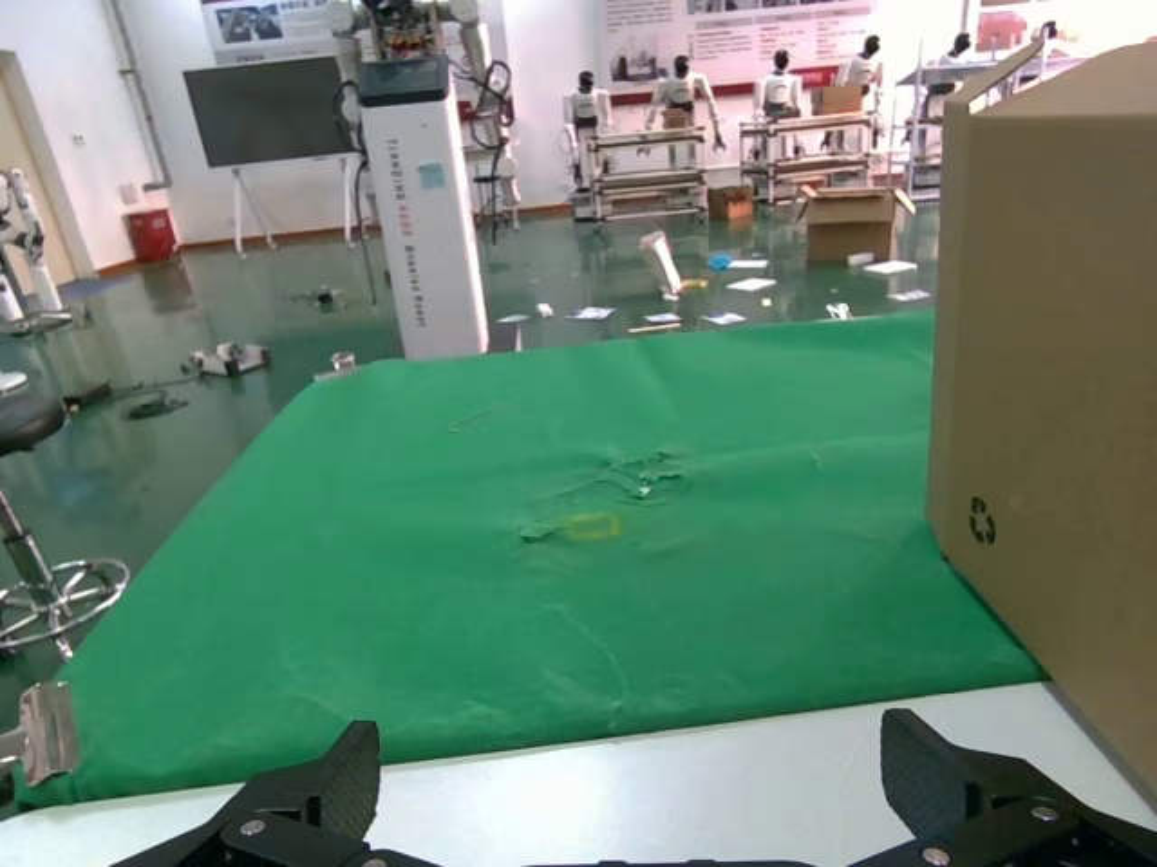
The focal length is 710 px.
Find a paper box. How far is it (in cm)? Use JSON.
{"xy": [845, 98], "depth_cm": 540.5}
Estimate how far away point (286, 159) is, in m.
5.891
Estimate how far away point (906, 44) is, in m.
5.369
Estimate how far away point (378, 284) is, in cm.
507.3
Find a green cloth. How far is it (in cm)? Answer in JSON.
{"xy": [624, 537], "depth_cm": 45.7}
